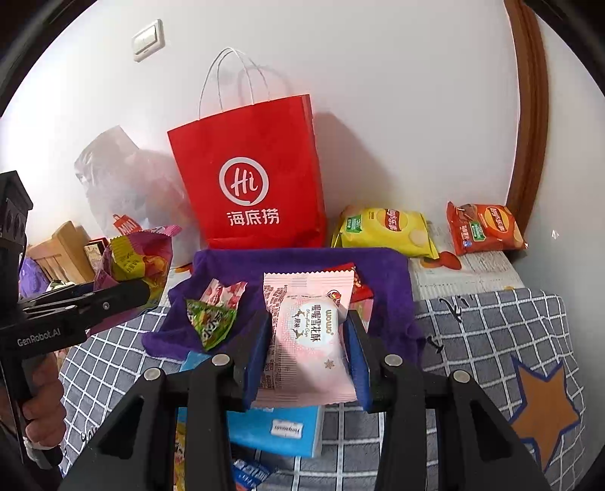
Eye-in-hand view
Q: How much distance separates the camera from the point at (x=254, y=451) in metres? Use a full sentence.
A: The distance between the lens and the point at (x=254, y=451) is 0.178 m.
Q: What's the camera depth reading for the point at (x=237, y=250) in metres? Use a full sentence.
A: The depth of the point at (x=237, y=250) is 0.404 m.
Q: depth from camera for the point at (x=457, y=108)
Use metres. Use a full sentence.
A: In camera coordinates, the point at (x=457, y=108) has a depth of 0.313 m.
Q: From where this photo was taken, how far away is the point at (x=349, y=216) in metres? Use a full sentence.
A: The point at (x=349, y=216) sits 0.421 m from the camera.
Q: Estimate the distance from the camera to the point at (x=378, y=320). Use metres. Use a full sentence.
A: Seen from the camera, the point at (x=378, y=320) lies at a depth of 0.289 m.
Q: Let me know whether the point at (x=227, y=121) is farther from the camera than 0.7 m. Yes or no?
A: no
Q: What's the z-distance of the point at (x=213, y=437) from the camera in metres? Use a full sentence.
A: Looking through the camera, the point at (x=213, y=437) is about 0.043 m away.
